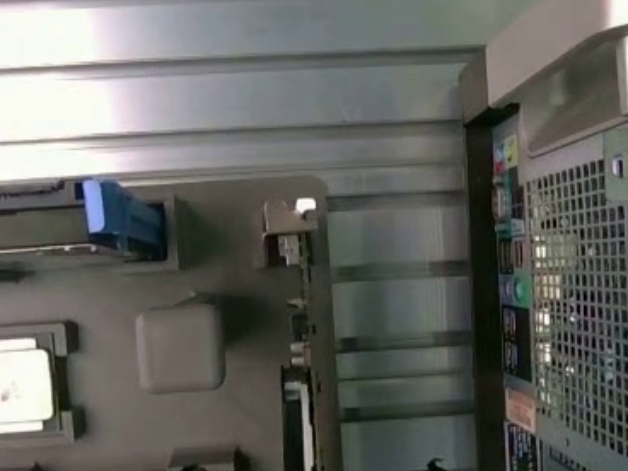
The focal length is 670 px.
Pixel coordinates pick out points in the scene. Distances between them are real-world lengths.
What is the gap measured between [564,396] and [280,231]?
148mm

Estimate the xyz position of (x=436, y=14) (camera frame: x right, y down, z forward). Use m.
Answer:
(0.067, -0.122, 0.388)

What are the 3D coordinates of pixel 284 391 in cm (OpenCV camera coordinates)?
(-1.3, 7.0, 29.6)

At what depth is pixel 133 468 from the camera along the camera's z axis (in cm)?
35.8

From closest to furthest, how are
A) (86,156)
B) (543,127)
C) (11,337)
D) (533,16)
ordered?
(533,16) → (543,127) → (11,337) → (86,156)

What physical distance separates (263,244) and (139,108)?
0.112 m

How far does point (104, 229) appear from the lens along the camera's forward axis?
208 millimetres

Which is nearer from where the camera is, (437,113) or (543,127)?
(543,127)

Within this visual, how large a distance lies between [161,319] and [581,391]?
175 millimetres

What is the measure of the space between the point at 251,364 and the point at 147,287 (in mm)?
71

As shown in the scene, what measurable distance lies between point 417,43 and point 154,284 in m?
0.198

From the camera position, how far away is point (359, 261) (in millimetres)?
380

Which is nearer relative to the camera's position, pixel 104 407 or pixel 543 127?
pixel 543 127

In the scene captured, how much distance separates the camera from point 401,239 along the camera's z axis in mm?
382

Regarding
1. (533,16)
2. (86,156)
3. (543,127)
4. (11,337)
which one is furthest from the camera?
(86,156)

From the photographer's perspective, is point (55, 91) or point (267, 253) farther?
point (55, 91)

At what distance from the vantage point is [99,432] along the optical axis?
1.172 ft

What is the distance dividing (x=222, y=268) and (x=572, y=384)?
0.607 feet

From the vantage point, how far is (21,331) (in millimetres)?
346

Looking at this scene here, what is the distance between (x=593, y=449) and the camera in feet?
0.883

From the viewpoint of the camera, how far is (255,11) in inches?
15.01

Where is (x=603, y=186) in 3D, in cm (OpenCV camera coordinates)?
(10.8, -1.8, 25.9)

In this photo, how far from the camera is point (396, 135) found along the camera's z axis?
1.260 ft
